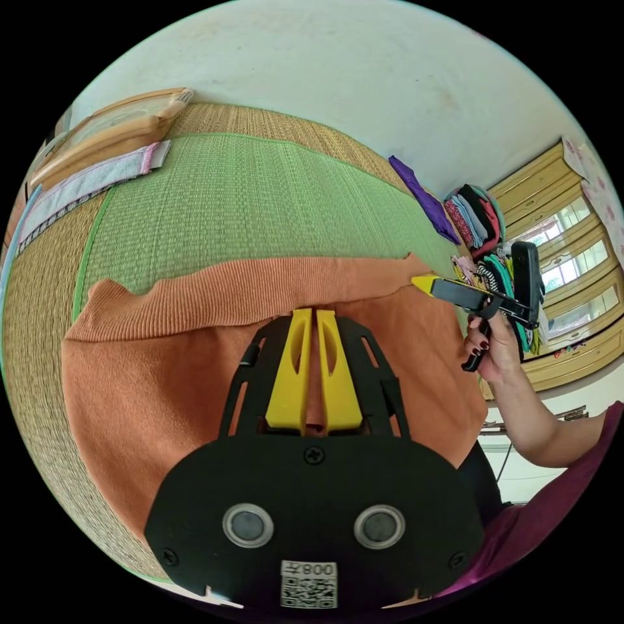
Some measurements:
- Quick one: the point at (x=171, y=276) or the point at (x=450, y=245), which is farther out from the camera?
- the point at (x=450, y=245)
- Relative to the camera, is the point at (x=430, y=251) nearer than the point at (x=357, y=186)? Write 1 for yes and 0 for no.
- 0
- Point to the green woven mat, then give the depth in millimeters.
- (x=246, y=195), 323 mm
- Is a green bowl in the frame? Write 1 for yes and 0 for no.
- 0
